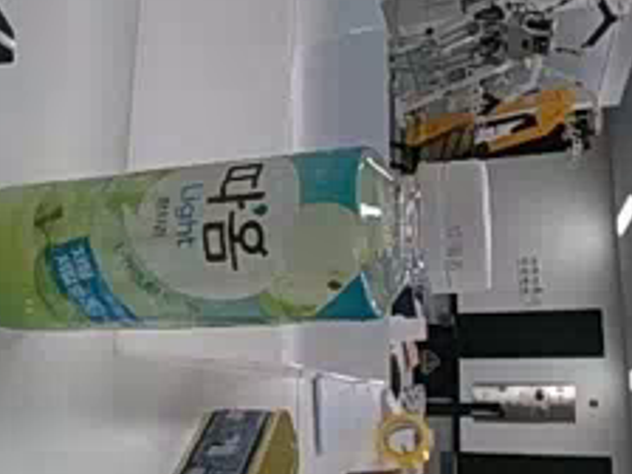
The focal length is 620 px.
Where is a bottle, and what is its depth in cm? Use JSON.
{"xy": [241, 244], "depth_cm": 17.5}
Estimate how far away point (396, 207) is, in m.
0.177
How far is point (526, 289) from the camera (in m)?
8.273
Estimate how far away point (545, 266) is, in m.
8.227
